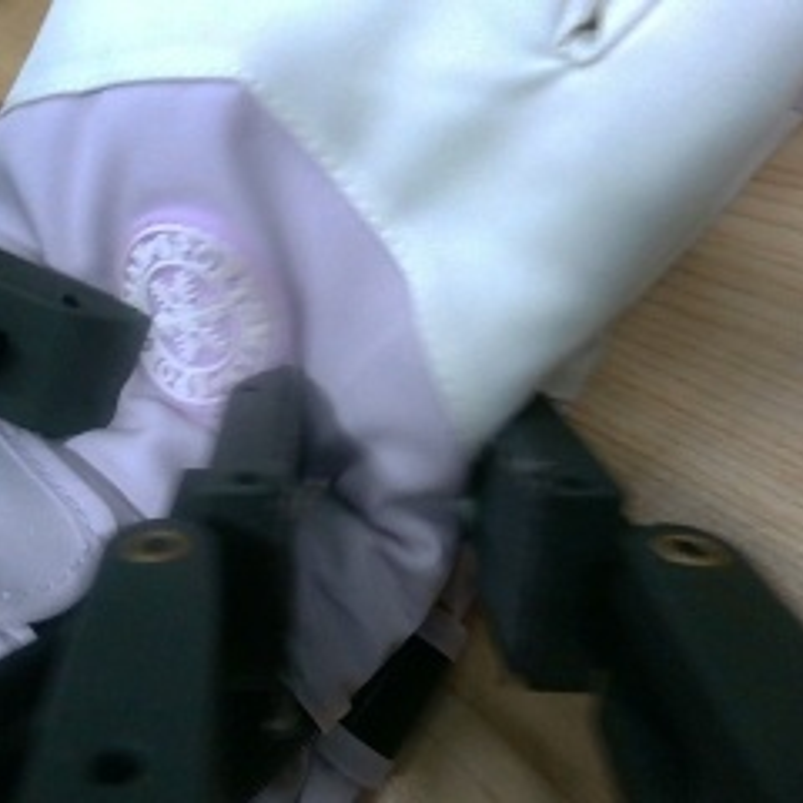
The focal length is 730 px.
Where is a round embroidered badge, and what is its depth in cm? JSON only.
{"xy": [185, 276], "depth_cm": 9.5}
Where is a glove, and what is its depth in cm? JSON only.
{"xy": [383, 189], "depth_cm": 8.8}
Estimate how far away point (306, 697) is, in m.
0.089
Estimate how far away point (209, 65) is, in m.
0.087
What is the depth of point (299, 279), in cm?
9.5
